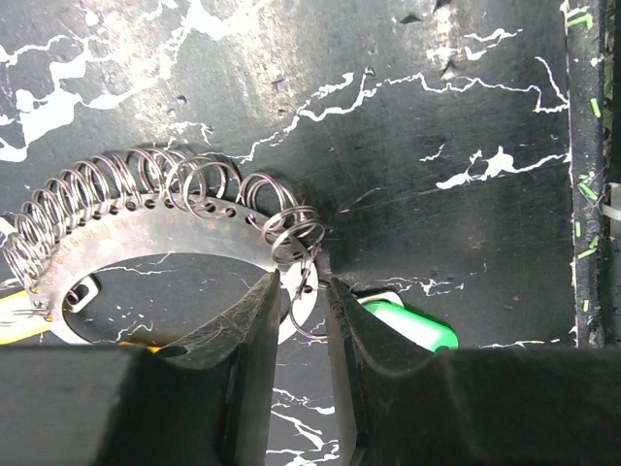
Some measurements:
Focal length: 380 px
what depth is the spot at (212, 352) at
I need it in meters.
~0.074 m
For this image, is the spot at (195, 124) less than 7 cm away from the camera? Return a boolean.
False
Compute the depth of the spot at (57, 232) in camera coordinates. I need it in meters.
~0.156 m
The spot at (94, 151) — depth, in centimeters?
~14.8 cm
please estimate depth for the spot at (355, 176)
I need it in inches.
~5.5 in
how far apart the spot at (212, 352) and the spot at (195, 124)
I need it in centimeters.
~9.3 cm
